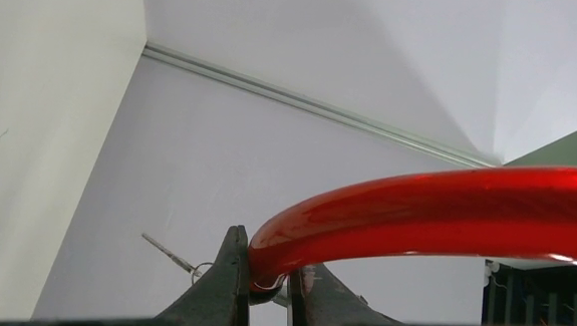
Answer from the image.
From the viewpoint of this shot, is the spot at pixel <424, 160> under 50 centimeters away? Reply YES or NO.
NO
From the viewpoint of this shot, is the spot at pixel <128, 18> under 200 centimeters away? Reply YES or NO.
YES
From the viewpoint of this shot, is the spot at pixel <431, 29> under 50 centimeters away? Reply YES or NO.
NO
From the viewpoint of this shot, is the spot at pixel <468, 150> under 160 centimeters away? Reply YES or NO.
YES
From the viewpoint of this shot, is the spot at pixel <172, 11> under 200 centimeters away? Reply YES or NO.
YES
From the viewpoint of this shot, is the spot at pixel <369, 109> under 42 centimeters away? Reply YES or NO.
NO
